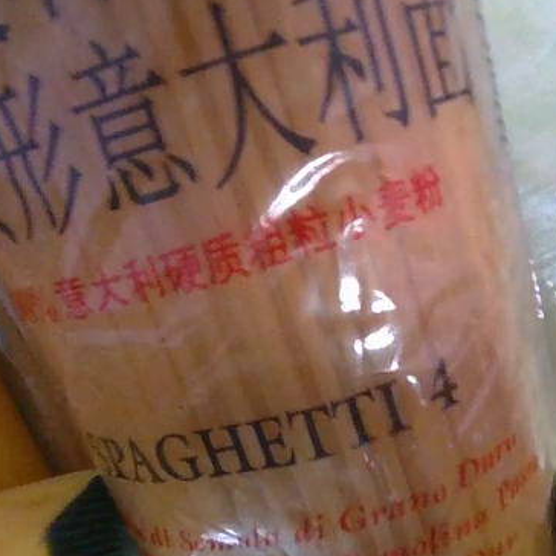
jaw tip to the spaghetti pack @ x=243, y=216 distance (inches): 2.1
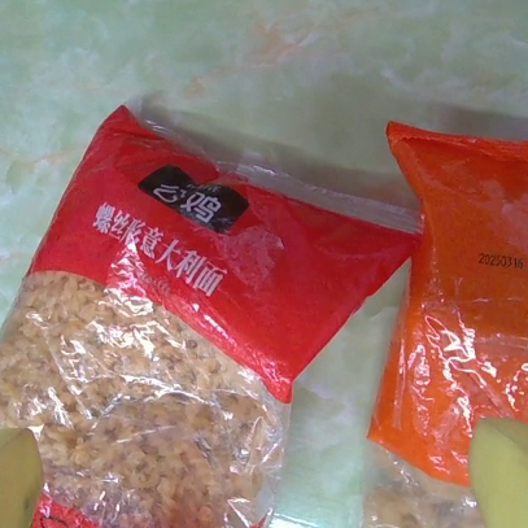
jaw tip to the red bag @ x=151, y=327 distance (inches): 5.7
